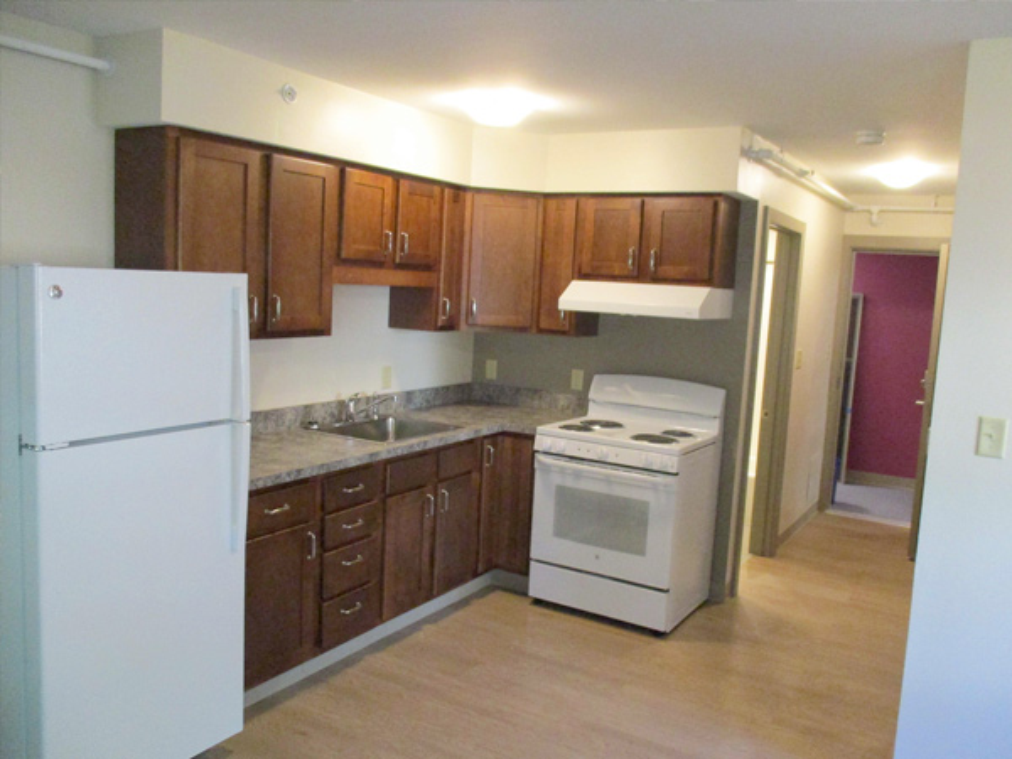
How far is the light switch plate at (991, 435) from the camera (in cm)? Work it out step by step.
Endpoints: (991, 417), (991, 458)
True size ≈ 12.2 cm
Apparent size = 458 - 417 = 41 px
Focal length ≈ 870 px
Distance = focal length × true size / apparent size = 870 × 12.2 / 41 = 258.9 cm
